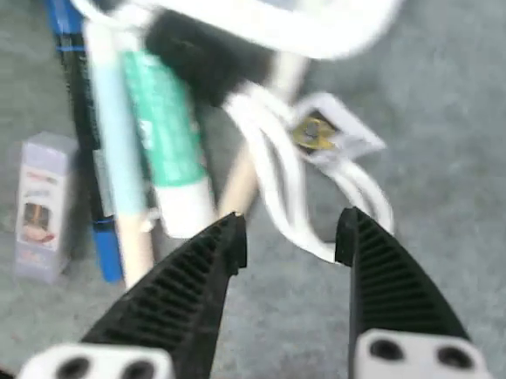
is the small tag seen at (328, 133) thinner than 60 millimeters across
Yes
